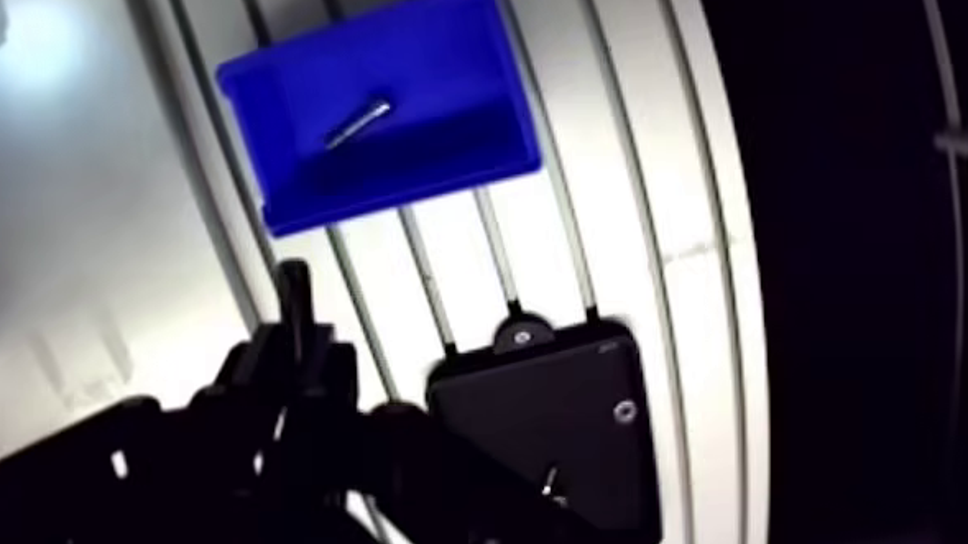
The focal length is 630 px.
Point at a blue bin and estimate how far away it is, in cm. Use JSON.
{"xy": [418, 56], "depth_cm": 36.7}
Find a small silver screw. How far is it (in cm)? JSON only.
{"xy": [625, 410], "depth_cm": 43.0}
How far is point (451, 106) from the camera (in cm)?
37.6
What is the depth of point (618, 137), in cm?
37.4
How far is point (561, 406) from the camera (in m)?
0.434
